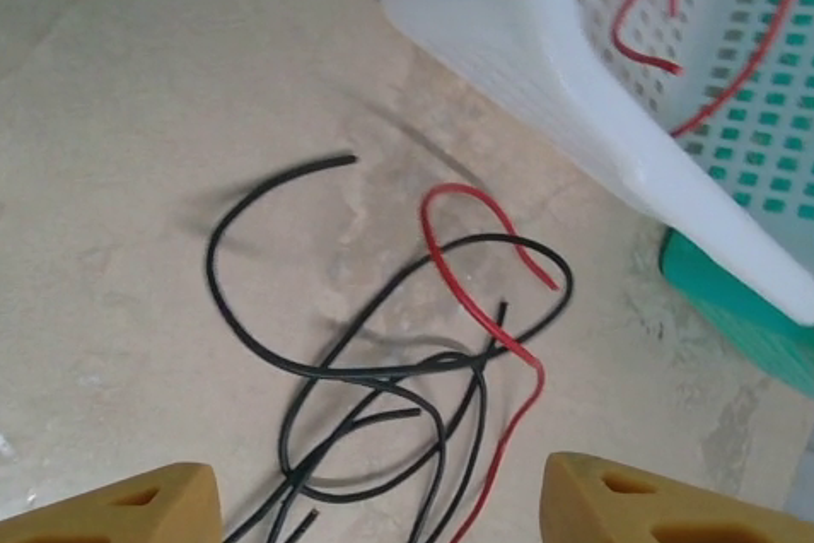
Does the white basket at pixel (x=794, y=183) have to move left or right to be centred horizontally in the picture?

left

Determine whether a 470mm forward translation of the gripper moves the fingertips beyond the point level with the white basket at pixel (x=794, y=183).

yes

